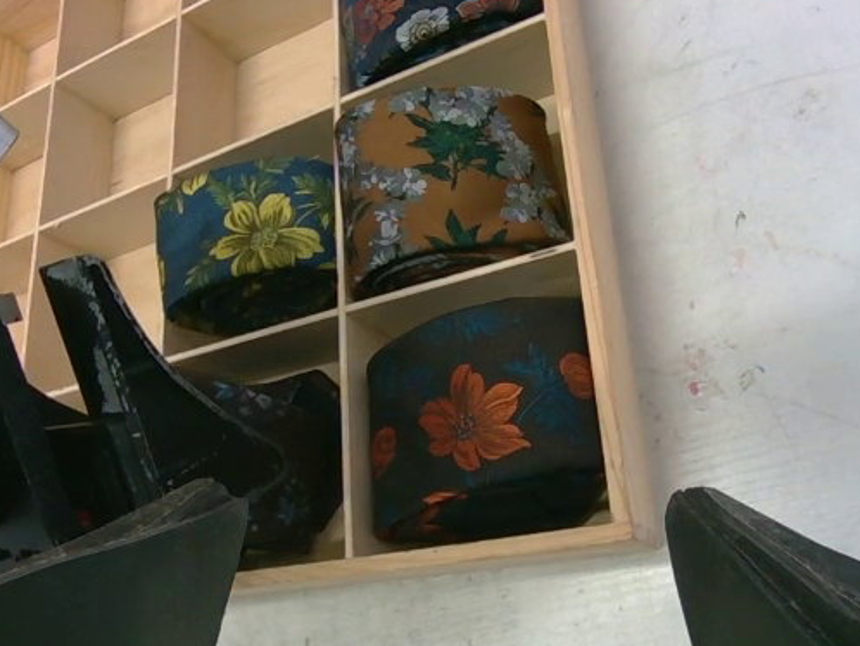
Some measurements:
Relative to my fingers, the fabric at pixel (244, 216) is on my left.
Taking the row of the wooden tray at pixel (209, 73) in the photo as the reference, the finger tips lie below it.
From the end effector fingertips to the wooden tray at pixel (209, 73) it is 15.7in.
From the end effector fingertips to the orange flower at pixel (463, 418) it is 4.7in.
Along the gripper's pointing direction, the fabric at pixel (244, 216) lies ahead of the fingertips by 8.1in.
